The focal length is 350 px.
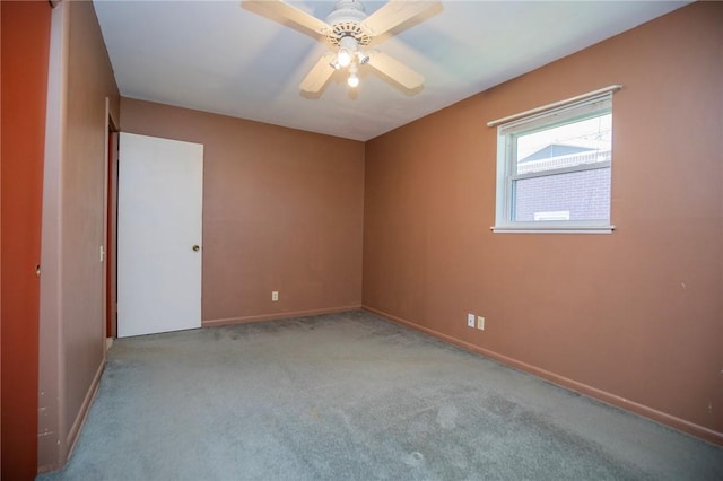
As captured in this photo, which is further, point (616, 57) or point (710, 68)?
point (616, 57)

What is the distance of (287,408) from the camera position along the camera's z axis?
2168 millimetres

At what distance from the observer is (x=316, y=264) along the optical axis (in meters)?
4.66

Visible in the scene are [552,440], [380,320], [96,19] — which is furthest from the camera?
[380,320]

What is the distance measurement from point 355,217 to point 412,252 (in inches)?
47.5

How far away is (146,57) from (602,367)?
4.04 meters

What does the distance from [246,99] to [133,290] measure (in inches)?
88.7

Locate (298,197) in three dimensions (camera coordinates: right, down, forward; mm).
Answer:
(-814, -565, 4523)

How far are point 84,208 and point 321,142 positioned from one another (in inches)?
120

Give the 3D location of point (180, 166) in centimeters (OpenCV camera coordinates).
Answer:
(-195, -80, 375)

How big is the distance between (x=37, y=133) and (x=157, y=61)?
1.63 metres

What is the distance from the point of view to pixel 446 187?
362 centimetres

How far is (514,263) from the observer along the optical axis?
2.94m

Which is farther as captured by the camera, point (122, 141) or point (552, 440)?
point (122, 141)

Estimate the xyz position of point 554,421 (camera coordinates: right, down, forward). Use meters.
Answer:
(1.14, 1.07, 2.06)

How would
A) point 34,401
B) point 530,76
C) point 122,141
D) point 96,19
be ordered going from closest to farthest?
1. point 34,401
2. point 96,19
3. point 530,76
4. point 122,141

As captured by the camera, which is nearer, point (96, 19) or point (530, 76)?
point (96, 19)

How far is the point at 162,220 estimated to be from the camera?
366 centimetres

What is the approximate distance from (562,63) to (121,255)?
14.0 ft

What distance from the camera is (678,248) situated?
204 cm

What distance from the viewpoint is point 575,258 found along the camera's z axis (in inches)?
99.3

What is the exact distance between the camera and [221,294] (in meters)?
4.03

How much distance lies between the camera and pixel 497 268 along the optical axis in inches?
121
